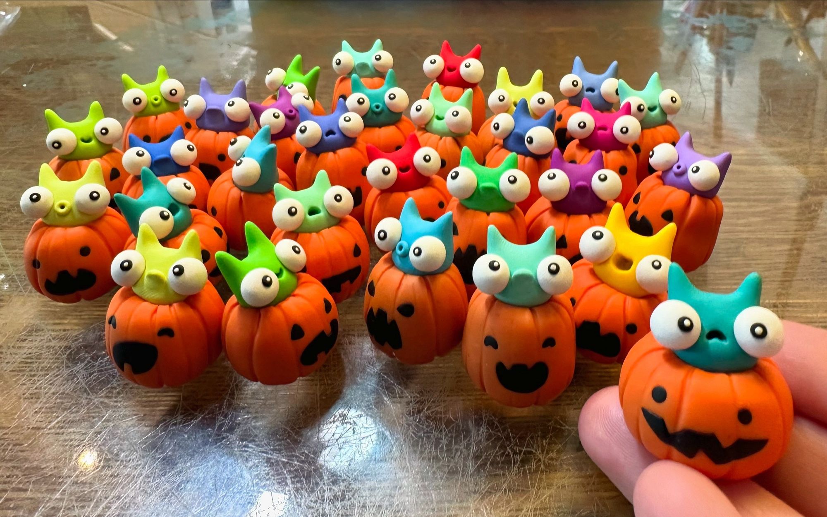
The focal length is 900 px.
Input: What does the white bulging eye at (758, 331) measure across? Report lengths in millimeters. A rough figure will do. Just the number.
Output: 10
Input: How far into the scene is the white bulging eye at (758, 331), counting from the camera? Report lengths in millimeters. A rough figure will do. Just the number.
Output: 169
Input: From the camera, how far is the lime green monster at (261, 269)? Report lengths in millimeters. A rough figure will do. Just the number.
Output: 207
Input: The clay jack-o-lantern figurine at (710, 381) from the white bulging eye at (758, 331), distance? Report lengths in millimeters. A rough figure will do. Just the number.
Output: 15
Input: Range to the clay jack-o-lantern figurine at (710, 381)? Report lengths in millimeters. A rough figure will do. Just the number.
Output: 178
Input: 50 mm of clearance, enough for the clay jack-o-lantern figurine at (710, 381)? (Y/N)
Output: Y
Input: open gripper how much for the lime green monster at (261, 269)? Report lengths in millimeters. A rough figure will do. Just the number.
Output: 20
